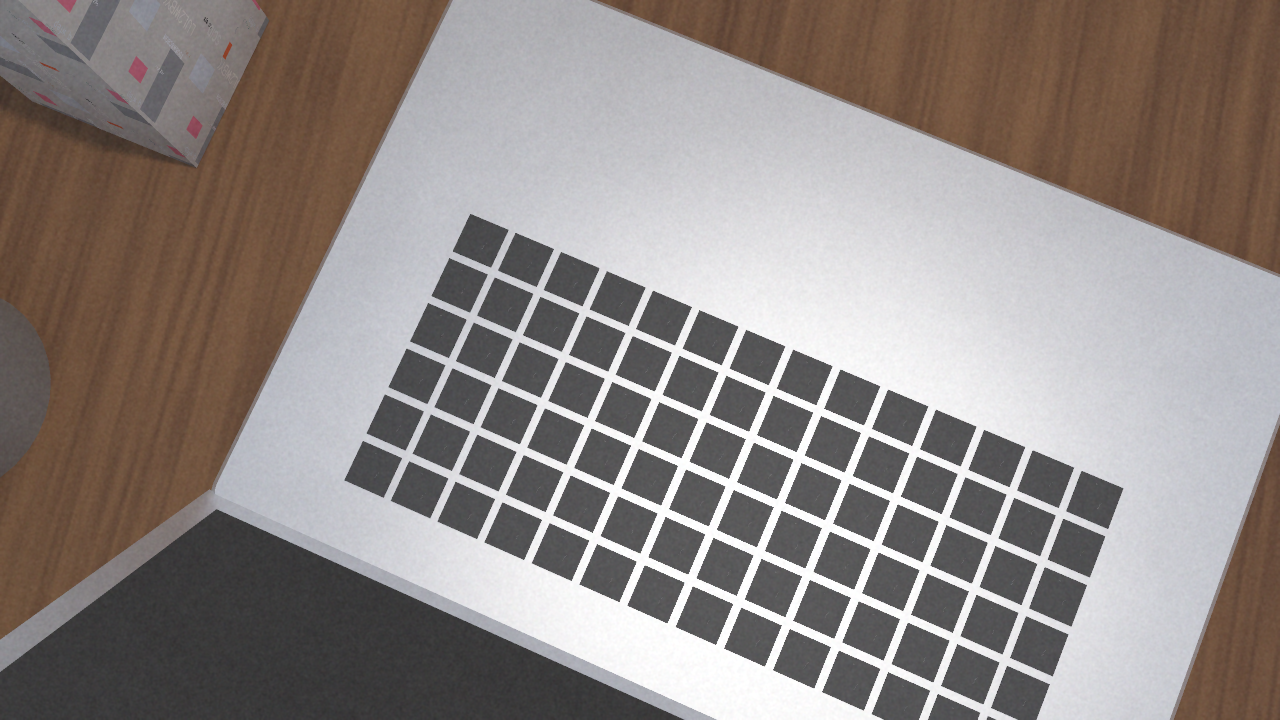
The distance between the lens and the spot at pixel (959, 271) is 52 cm.
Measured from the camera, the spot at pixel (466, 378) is 52 cm away.
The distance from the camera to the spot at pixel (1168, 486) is 50 cm.
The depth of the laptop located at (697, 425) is 51 cm.
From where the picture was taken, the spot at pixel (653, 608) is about 50 cm away.
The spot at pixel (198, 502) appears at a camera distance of 50 cm.
